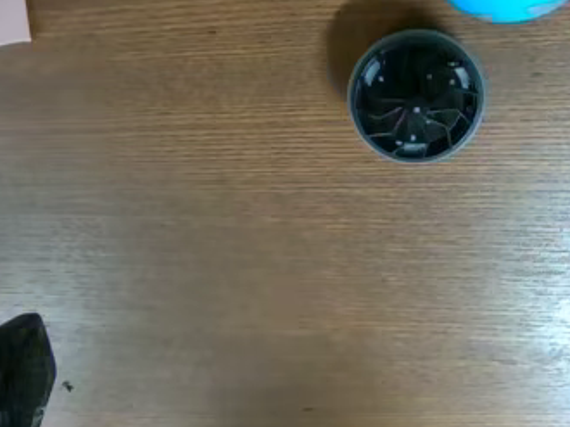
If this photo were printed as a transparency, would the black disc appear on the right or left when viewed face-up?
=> right
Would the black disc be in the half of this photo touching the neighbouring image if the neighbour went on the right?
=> yes
